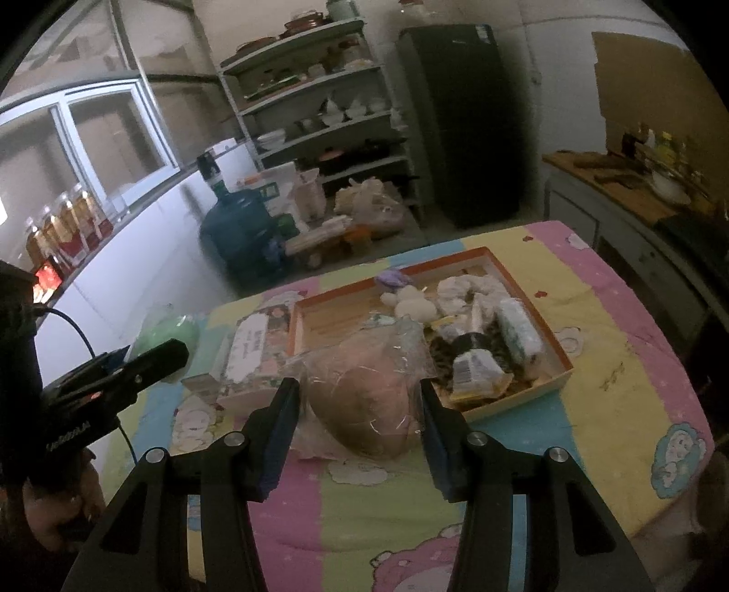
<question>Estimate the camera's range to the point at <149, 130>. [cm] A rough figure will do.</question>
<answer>75 cm</answer>
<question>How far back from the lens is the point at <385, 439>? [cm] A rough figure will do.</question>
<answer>9 cm</answer>
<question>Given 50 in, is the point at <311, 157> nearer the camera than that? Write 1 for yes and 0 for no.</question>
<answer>0</answer>
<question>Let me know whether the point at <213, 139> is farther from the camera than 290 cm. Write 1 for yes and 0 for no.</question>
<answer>0</answer>
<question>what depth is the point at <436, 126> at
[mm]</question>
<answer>1405 mm</answer>
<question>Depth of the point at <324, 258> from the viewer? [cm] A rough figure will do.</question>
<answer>105 cm</answer>
